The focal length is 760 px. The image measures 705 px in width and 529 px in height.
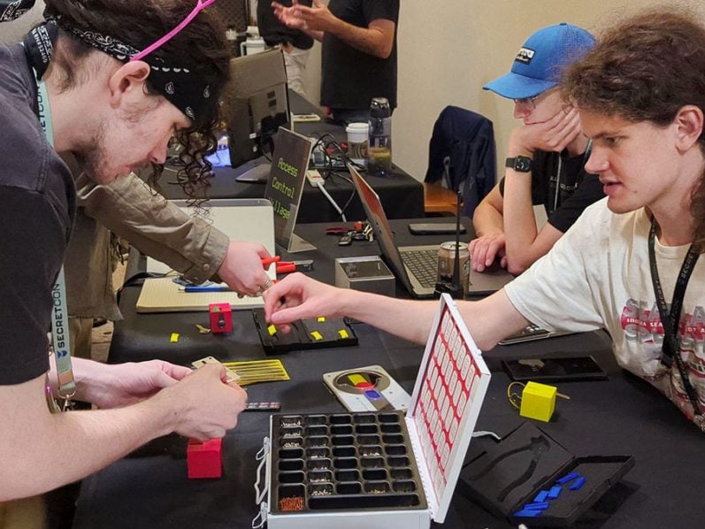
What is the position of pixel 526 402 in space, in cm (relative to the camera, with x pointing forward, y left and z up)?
(129, -29, -23)

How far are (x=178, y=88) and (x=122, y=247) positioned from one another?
1299mm

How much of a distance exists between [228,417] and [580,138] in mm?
1327

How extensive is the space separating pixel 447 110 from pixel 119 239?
2181 millimetres

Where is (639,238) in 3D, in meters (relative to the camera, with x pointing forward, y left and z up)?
(1.35, -0.51, 0.05)

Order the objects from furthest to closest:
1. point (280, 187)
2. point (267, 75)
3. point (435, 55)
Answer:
1. point (435, 55)
2. point (267, 75)
3. point (280, 187)

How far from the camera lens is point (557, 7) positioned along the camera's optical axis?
3.17 meters

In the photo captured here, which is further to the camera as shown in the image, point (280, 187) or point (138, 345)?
point (280, 187)

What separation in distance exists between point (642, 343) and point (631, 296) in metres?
0.09

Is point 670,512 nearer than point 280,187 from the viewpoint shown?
Yes

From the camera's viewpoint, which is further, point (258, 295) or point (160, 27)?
point (258, 295)

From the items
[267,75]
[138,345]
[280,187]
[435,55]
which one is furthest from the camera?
[435,55]

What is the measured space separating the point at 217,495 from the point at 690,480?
69 cm

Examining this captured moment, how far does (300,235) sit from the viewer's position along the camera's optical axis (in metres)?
2.26

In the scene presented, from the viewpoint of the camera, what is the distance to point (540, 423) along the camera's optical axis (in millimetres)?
1273

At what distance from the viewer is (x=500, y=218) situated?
2.30m

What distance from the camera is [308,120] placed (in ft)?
12.5

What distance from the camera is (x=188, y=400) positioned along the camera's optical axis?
1116 mm

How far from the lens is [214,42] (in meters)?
1.13

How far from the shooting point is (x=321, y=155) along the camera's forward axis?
2.96 m

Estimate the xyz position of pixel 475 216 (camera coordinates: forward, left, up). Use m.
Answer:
(2.35, -0.38, 0.15)

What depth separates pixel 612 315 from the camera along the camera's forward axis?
1405 millimetres

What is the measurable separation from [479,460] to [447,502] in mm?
194
